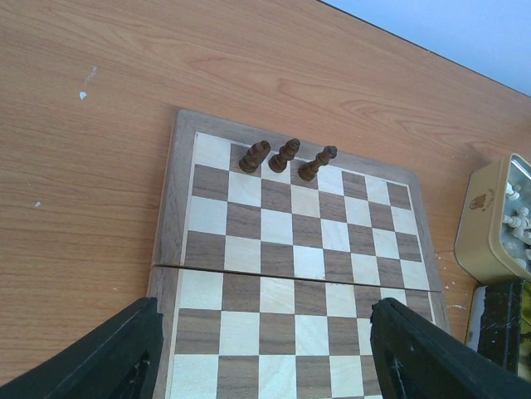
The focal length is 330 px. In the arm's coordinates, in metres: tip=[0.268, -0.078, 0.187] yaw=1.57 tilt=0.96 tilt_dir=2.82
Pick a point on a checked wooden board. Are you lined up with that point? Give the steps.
Checked wooden board: at (292, 257)
Going straight down, the gripper lands at: (177, 341)
Gap right in the picture ≈ 0.090 m
Gap up in the picture ≈ 0.069 m
Picture right, in the arm's axes = (cos(yaw), sin(yaw)) = (cos(1.57), sin(1.57)) = (0.001, 1.000)
Picture up, in the arm's axes = (-sin(yaw), cos(yaw)) = (-1.000, 0.001)
Move = gap right × picture right + gap up × picture up = 0.090 × (0.001, 1.000) + 0.069 × (-1.000, 0.001) = (-0.069, 0.090) m
New position = tip + move = (0.268, -0.078) + (-0.069, 0.090) = (0.199, 0.012) m
Distance to move = √((-0.069)² + 0.090²) = 0.113 m
Lined up (within 0.02 m)? 0.113 ≥ 0.02, so no
